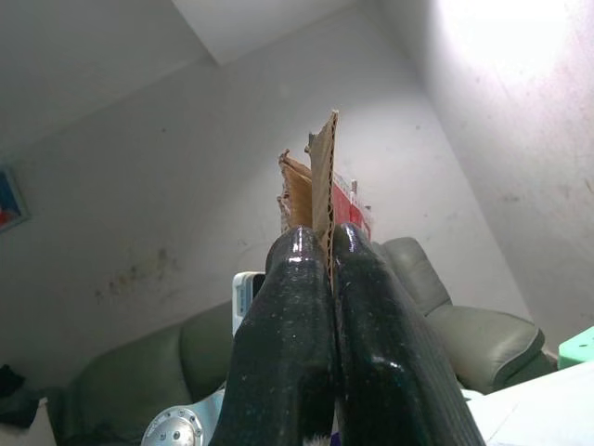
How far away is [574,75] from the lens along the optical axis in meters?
0.898

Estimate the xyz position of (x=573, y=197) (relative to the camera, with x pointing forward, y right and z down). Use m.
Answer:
(1.048, 0.776, -0.058)

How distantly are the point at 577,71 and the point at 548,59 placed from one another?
0.078 metres

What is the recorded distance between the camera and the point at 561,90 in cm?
94.1

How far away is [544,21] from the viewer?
2.976 ft

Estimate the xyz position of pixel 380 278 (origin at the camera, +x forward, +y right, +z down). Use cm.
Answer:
(6.8, 1.5, 1.1)

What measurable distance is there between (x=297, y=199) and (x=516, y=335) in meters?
1.025

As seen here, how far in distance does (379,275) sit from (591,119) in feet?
3.666

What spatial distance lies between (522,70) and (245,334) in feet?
3.985

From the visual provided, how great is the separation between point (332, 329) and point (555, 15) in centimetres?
112.6

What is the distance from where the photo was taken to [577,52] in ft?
2.863

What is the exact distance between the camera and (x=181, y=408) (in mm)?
309

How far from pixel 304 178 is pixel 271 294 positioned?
0.200 feet

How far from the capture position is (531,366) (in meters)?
0.899

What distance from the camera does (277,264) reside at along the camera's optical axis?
7.8 centimetres

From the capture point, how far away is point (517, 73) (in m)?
1.036

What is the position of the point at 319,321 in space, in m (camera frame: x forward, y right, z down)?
(0.062, 0.004, 0.017)

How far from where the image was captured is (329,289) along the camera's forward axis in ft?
0.240
